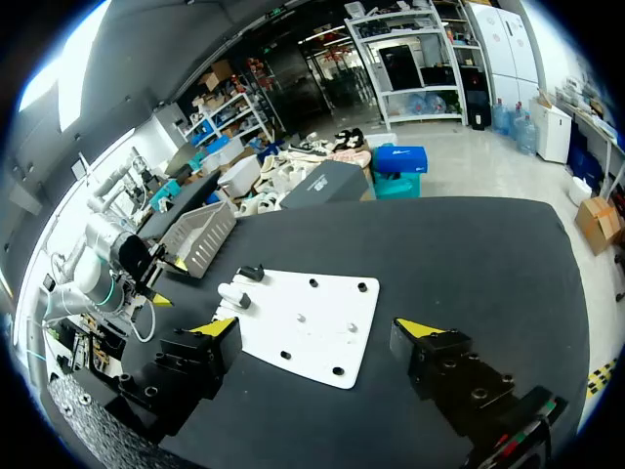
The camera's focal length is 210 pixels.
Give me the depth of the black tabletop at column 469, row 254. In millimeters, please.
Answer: The black tabletop at column 469, row 254 sits about 249 millimeters away.
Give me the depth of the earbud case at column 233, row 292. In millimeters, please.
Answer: The earbud case at column 233, row 292 sits about 327 millimeters away.
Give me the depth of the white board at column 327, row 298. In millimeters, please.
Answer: The white board at column 327, row 298 sits about 298 millimeters away.
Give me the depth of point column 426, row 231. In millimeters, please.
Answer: Point column 426, row 231 sits about 312 millimeters away.
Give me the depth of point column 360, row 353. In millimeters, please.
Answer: Point column 360, row 353 sits about 226 millimeters away.
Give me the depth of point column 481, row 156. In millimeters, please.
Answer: Point column 481, row 156 sits about 1426 millimeters away.
